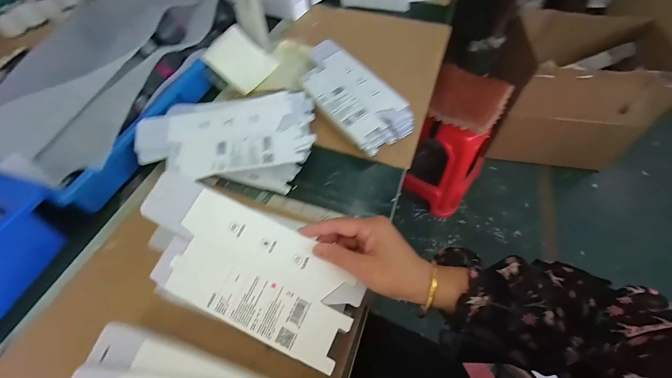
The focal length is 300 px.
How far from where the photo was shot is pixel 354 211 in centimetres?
49.5

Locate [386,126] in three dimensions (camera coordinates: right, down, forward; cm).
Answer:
(8.9, -11.1, 53.2)

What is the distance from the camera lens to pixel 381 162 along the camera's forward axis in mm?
546

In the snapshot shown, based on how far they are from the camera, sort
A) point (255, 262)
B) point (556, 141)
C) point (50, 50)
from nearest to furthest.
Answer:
1. point (255, 262)
2. point (50, 50)
3. point (556, 141)

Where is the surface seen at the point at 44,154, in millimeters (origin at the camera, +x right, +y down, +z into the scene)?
(-433, -51, 444)

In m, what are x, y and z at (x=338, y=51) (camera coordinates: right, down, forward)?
(0.005, -0.296, 0.642)

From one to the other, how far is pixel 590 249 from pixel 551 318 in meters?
1.258

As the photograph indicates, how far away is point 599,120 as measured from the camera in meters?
1.249

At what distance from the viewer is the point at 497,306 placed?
30.2cm

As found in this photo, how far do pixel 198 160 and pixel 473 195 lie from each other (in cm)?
115.6

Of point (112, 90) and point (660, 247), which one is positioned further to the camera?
point (660, 247)

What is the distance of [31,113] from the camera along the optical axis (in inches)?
17.27

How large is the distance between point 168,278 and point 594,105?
5.215ft

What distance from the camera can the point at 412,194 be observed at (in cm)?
129.7

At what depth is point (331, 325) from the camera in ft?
1.071

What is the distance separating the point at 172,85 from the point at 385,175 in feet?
1.506

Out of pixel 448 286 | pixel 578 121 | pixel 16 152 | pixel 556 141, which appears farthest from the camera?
pixel 556 141

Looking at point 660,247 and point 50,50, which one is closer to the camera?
point 50,50

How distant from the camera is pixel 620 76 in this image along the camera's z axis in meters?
1.086

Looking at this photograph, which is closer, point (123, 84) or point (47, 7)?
point (123, 84)

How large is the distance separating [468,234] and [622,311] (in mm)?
1028

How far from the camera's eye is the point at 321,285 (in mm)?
338

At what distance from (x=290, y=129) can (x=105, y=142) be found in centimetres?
31.9
